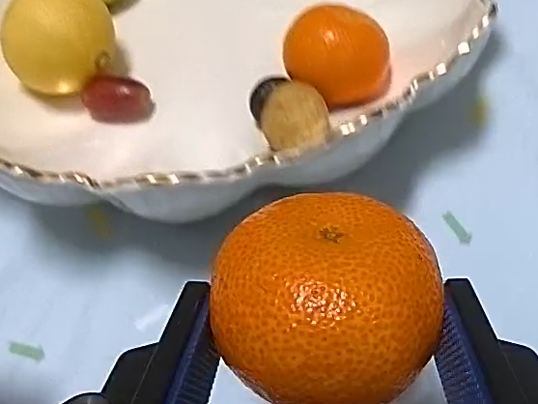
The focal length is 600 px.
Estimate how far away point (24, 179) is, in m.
0.171
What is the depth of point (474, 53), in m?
0.202
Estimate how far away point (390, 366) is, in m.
0.098
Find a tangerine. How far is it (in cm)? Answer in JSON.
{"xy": [325, 286], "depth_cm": 10.0}
